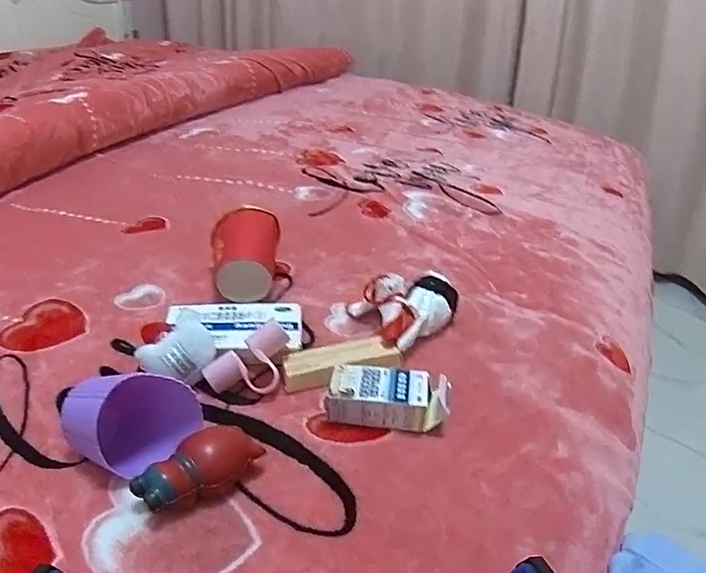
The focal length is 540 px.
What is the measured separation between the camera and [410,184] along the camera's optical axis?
2.702 feet

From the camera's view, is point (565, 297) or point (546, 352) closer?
point (546, 352)

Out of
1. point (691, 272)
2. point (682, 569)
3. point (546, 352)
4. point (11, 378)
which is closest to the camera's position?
point (682, 569)

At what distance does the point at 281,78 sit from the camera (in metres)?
1.465

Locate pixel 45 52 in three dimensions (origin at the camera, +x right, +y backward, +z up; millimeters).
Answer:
(-1148, -1782, 1023)

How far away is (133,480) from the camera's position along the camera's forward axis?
0.917 feet

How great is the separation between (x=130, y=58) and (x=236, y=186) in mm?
1165

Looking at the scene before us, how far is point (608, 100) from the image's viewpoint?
1694mm

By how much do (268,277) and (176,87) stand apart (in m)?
0.866

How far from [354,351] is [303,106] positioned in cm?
107.2

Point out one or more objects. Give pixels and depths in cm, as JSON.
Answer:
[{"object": "bed", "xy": [467, 236], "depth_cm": 67.1}, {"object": "red bottle", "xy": [199, 478], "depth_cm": 28.8}, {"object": "red paper cup", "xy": [245, 251], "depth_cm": 48.1}, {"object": "flat white medicine box", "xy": [239, 326], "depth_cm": 43.4}, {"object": "purple cup", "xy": [128, 425], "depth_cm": 30.9}, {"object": "small carton", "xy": [384, 399], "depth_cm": 35.5}]

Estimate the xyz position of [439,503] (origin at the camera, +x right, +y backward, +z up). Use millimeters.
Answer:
(55, -307, -129)

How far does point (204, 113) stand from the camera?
49.04 inches

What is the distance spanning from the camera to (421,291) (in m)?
0.458

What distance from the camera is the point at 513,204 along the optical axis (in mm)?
796

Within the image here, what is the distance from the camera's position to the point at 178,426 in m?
0.330

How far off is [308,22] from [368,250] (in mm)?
1823

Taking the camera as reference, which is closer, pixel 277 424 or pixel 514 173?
pixel 277 424
